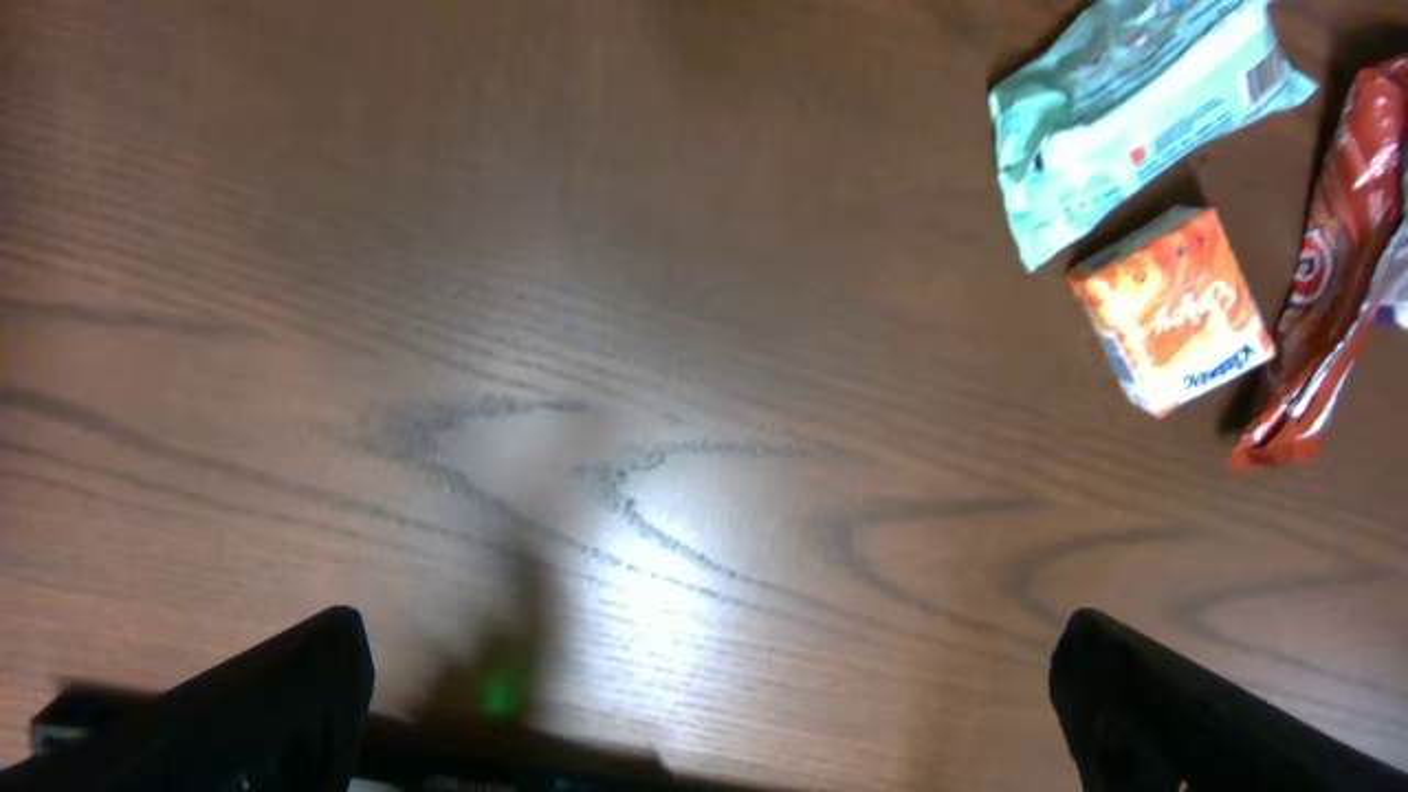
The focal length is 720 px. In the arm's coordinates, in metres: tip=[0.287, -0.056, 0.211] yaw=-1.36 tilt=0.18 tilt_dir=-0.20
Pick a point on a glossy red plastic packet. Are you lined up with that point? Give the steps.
Glossy red plastic packet: pixel (1347, 267)
Spot straight below the gripper: (669, 328)
Error right in the picture ≈ 0.276 m
Error up in the picture ≈ 0.030 m
Picture right, in the arm's axes = (cos(yaw), sin(yaw)) = (cos(-1.36), sin(-1.36)) = (0.209, -0.978)
Picture up, in the arm's axes = (-sin(yaw), cos(yaw)) = (0.978, 0.209)
Move = error right * picture right + error up * picture up = 0.276 * (0.209, -0.978) + 0.030 * (0.978, 0.209) = (0.087, -0.264) m
New position = tip + move = (0.287, -0.056) + (0.087, -0.264) = (0.374, -0.320) m
Length of the move = sqrt(0.087^2 + (-0.264)^2) = 0.278 m
Lined up (within 0.02 m)? 0.278 >= 0.02, so no
